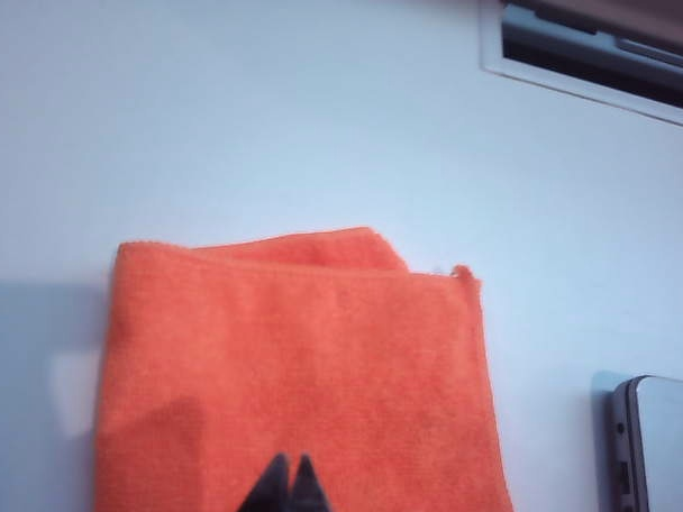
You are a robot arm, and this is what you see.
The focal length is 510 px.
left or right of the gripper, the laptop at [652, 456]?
right
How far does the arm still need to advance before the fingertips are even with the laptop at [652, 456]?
approx. 8.6 centimeters
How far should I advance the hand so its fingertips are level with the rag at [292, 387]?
approx. 8.8 centimeters
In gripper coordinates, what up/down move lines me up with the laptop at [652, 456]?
down 9.2 centimeters
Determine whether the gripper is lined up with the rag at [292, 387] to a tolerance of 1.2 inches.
nope
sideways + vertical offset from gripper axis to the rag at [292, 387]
left 1.1 centimeters and down 5.8 centimeters
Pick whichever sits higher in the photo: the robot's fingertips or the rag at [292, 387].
the rag at [292, 387]
